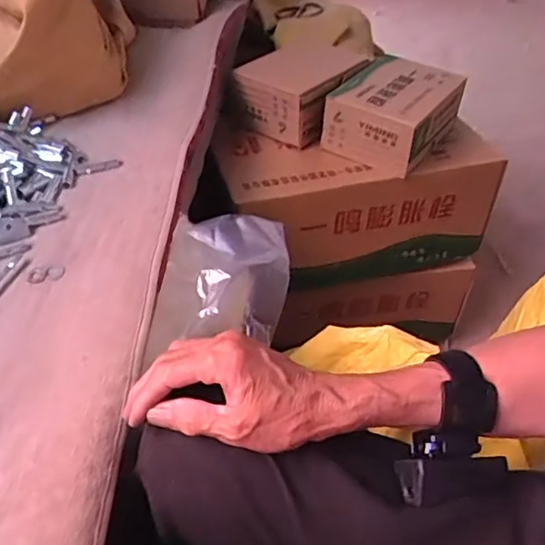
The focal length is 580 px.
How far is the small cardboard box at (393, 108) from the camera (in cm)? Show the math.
Endpoints: (327, 96), (443, 132)
Real span ≈ 16.9 cm
Span in pixels = √((443 − 327)² + (132 − 96)²) = 121 px
Distance = focal length × real span ÷ span in pixels = 580 × 16.9 ÷ 121 = 81.0 cm
